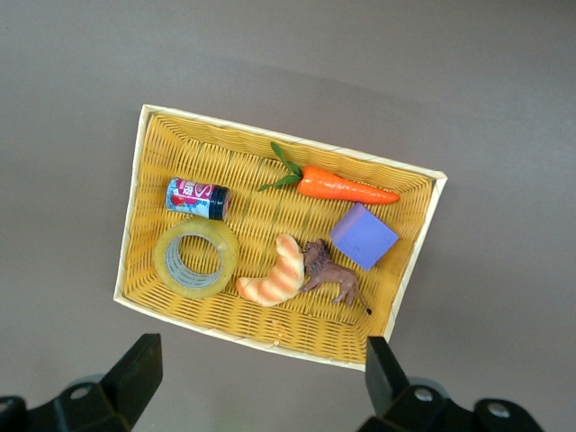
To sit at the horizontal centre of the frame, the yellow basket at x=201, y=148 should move right.
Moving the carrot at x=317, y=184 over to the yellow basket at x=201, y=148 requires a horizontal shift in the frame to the left.
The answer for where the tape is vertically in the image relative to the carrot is down.
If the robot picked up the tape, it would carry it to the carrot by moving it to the right in the frame.
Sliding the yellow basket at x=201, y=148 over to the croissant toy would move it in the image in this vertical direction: down.
